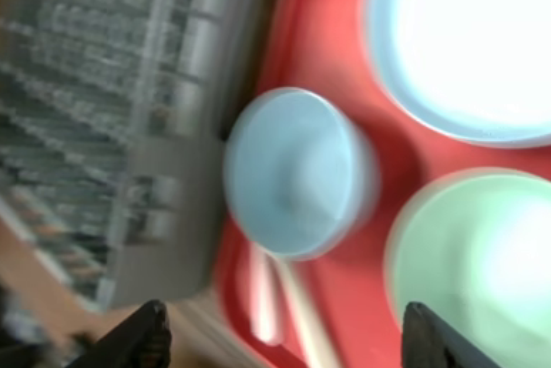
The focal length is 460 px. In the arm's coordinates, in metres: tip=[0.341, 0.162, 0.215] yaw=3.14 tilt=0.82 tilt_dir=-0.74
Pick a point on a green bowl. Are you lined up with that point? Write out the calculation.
Green bowl: at (508, 256)
Going straight down, the gripper lands at: (522, 240)
Error right in the picture ≈ -0.008 m
Error up in the picture ≈ -0.010 m
Picture right, in the arm's axes = (cos(yaw), sin(yaw)) = (cos(3.14), sin(3.14)) = (-1.000, 0.002)
Picture up, in the arm's axes = (-sin(yaw), cos(yaw)) = (-0.002, -1.000)
Move = error right × picture right + error up × picture up = -0.008 × (-1.000, 0.002) + (-0.010) × (-0.002, -1.000) = (0.008, 0.010) m
New position = tip + move = (0.341, 0.162) + (0.008, 0.010) = (0.349, 0.172) m
Length of the move = √(0.008² + 0.010²) = 0.013 m
Lined up (within 0.02 m)? 0.013 < 0.02, so yes
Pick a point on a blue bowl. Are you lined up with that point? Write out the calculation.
Blue bowl: at (299, 157)
Going straight down, the gripper lands at: (522, 240)
Error right in the picture ≈ -0.163 m
Error up in the picture ≈ 0.055 m
Picture right, in the arm's axes = (cos(yaw), sin(yaw)) = (cos(3.14), sin(3.14)) = (-1.000, 0.002)
Picture up, in the arm's axes = (-sin(yaw), cos(yaw)) = (-0.002, -1.000)
Move = error right × picture right + error up × picture up = -0.163 × (-1.000, 0.002) + 0.055 × (-0.002, -1.000) = (0.163, -0.055) m
New position = tip + move = (0.341, 0.162) + (0.163, -0.055) = (0.504, 0.107) m
Length of the move = √(0.163² + (-0.055)²) = 0.172 m
Lined up (within 0.02 m)? 0.172 ≥ 0.02, so no
